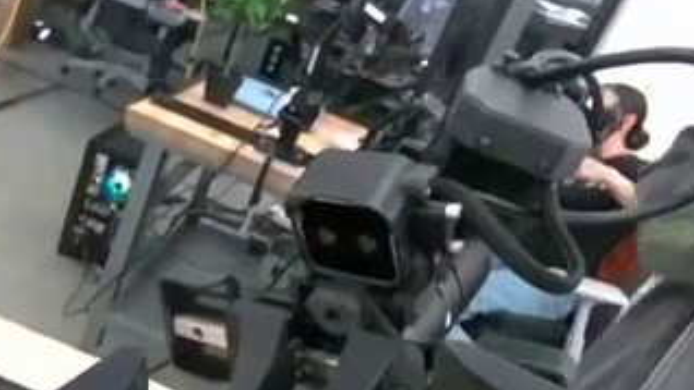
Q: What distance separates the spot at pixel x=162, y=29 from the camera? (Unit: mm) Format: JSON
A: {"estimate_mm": 4097}
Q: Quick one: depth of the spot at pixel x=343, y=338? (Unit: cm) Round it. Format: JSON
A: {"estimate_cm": 29}
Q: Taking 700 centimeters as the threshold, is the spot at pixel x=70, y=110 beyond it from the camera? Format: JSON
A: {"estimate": false}
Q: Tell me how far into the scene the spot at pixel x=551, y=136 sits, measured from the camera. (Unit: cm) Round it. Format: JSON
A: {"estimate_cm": 31}
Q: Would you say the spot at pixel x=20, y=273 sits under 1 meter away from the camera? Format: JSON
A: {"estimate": false}
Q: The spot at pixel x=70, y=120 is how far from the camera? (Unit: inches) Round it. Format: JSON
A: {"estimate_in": 163}
